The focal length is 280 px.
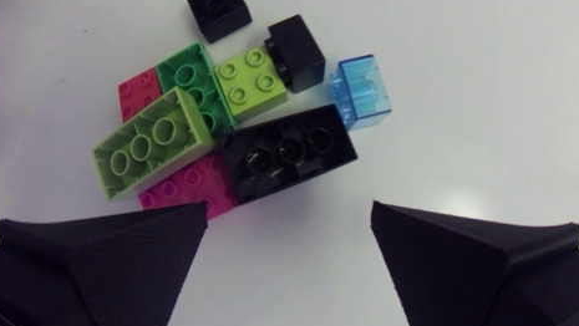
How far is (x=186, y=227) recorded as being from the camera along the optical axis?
9.7cm

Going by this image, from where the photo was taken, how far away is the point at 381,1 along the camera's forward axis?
0.183m

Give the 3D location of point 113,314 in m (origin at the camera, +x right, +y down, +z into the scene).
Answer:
(-0.044, 0.039, 0.054)

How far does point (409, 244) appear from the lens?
8.8cm

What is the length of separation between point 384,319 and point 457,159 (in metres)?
0.126

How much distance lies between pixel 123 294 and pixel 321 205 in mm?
143

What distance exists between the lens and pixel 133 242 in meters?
0.065

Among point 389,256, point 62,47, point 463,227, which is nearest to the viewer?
point 463,227

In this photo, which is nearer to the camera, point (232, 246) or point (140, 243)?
point (140, 243)

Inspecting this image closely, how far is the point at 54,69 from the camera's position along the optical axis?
7.63 inches

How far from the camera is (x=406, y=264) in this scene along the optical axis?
8.9 cm

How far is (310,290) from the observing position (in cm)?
18.8

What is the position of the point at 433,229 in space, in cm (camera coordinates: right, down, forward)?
(4.1, 2.0, 7.2)

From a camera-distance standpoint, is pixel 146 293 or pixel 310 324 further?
pixel 310 324

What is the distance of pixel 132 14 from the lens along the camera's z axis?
0.192 metres

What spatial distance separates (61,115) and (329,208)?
9.65 inches

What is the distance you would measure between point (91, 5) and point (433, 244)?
0.316 meters

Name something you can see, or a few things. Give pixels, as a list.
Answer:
- small lime brick (244,81)
- pink brick (191,186)
- long black brick (284,153)
- small black brick (296,51)
- green brick (192,79)
- long lime brick (152,151)
